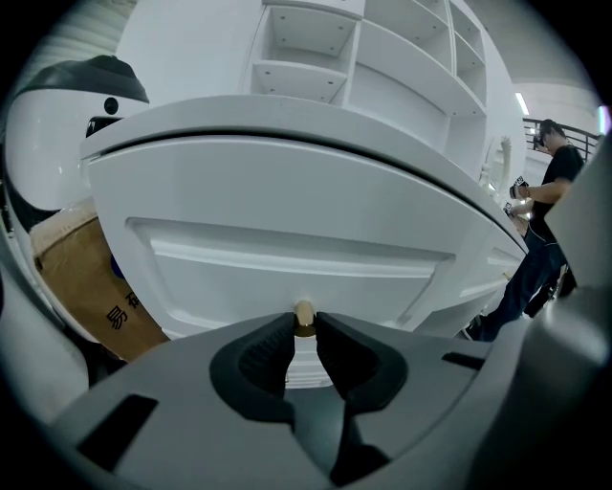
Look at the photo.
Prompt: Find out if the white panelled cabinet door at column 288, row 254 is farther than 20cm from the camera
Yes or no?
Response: No

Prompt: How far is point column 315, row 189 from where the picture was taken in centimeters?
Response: Depth: 9.2cm.

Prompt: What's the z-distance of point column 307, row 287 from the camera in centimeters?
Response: Somewhere near 12.0cm.

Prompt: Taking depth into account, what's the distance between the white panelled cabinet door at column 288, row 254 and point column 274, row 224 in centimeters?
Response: Around 2.6cm.

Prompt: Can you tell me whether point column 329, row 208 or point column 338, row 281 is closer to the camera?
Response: Looks like point column 329, row 208.

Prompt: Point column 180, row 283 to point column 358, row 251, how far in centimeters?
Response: I'd say 16.9cm.

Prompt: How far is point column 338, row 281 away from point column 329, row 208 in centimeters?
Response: That's roughly 6.3cm.

